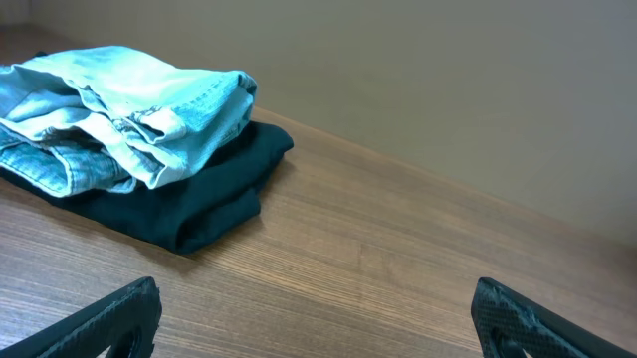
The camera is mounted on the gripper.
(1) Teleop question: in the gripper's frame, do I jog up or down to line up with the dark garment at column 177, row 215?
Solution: It's down.
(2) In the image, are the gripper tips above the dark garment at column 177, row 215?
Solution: No.
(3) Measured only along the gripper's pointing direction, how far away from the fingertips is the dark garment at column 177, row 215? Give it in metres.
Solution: Around 0.157 m to go.
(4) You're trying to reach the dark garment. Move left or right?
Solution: Going by the photo, left.
